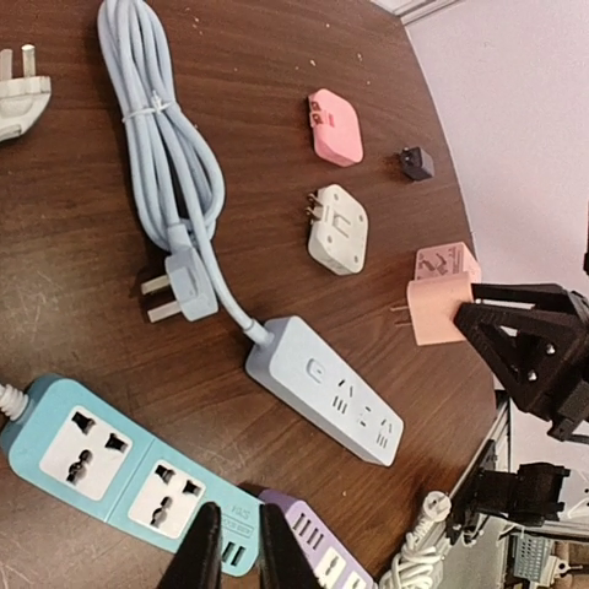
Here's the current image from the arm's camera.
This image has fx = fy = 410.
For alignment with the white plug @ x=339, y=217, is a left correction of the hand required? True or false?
False
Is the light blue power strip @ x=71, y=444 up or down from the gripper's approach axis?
Down
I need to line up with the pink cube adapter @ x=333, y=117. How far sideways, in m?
0.081 m to the right
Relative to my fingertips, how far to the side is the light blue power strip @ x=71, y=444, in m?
0.073 m to the left
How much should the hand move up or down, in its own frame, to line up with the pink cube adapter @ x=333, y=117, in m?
0.103 m up
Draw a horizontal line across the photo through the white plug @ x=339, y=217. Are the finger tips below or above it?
Below
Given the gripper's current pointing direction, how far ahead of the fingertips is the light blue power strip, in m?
0.059 m
